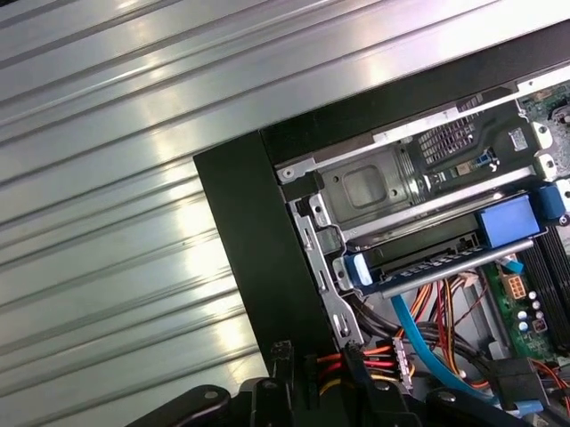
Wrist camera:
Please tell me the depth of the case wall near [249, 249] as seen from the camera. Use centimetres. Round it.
~17 centimetres
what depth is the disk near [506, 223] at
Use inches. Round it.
~7 inches
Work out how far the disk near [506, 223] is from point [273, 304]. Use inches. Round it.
~5 inches
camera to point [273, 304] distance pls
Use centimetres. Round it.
~17 centimetres
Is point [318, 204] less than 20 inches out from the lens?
yep
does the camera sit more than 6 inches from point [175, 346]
yep
